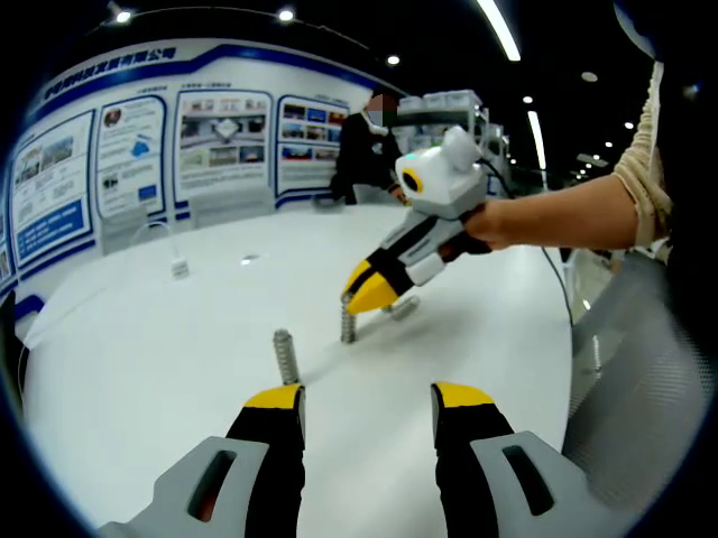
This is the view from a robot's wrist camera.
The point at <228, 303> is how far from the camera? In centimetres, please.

Approx. 30.6 cm.

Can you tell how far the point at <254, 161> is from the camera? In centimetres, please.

Approx. 187.8 cm.

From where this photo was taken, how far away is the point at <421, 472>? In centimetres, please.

Approx. 11.5 cm.

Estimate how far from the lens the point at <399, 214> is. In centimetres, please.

Approx. 113.6 cm.

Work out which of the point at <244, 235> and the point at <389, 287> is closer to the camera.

The point at <389, 287>.

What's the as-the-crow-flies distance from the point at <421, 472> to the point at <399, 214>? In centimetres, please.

Approx. 111.6 cm.

